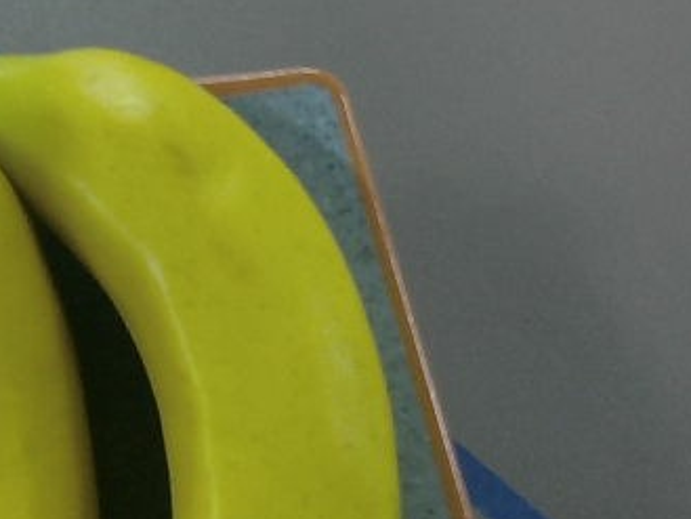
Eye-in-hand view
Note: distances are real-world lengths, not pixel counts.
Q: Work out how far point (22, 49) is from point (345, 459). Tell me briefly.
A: My estimate is 184 millimeters.
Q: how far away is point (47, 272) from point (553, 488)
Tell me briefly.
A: It's about 162 millimeters.
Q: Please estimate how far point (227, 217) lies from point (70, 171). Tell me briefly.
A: About 23 millimeters, straight-line.
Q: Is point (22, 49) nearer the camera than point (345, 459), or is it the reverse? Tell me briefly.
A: Pretty sure it's point (345, 459).
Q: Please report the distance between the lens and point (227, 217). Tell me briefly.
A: 128 millimeters.
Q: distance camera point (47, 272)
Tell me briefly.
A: Its depth is about 133 millimeters.
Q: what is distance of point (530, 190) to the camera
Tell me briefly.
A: Point (530, 190) sits about 283 millimeters away.
